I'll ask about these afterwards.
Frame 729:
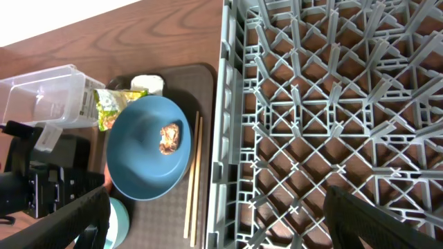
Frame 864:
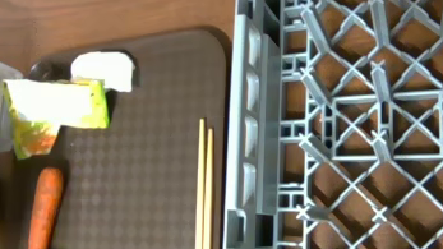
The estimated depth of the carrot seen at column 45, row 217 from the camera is 49.2 cm.
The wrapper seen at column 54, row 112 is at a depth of 50.6 cm.
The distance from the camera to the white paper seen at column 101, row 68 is 50.0 cm.
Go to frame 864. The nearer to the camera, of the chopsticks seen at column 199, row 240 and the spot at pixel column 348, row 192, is the spot at pixel column 348, row 192.
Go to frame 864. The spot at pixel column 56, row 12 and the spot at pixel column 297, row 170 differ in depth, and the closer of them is the spot at pixel column 297, row 170.
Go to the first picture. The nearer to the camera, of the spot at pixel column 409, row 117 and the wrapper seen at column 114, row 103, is the spot at pixel column 409, row 117.
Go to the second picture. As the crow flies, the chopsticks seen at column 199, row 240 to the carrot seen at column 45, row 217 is 20.1 cm.
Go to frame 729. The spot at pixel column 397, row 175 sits 29.9 cm from the camera.
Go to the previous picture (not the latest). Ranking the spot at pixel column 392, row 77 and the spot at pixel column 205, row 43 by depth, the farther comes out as the spot at pixel column 205, row 43.
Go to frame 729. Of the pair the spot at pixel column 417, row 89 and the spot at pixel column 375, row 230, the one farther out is the spot at pixel column 417, row 89.
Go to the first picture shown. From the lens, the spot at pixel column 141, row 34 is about 57.4 cm away.
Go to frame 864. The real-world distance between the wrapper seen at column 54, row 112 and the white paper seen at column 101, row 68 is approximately 7.9 cm.
